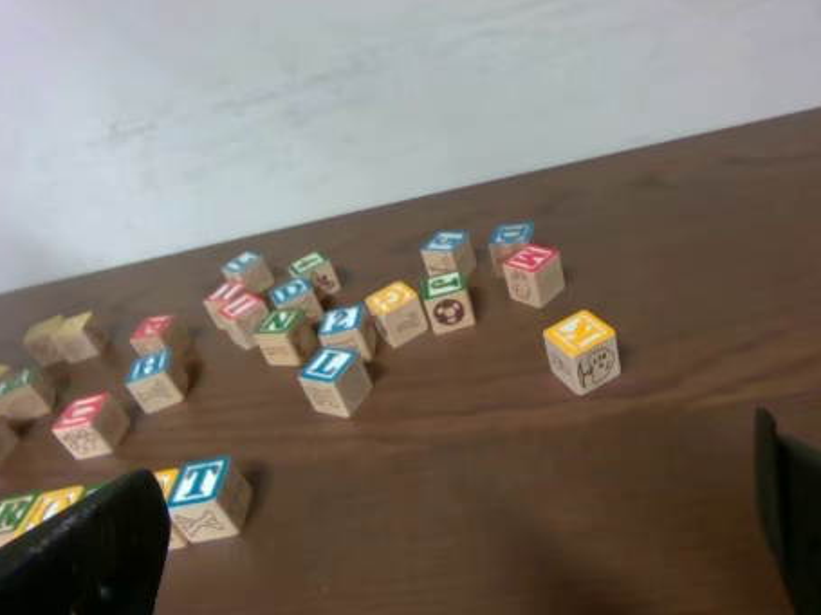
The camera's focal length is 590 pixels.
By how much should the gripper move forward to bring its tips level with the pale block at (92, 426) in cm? 24.0 cm.
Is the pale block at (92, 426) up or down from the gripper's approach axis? Down.
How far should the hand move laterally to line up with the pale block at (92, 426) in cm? 23.3 cm left.
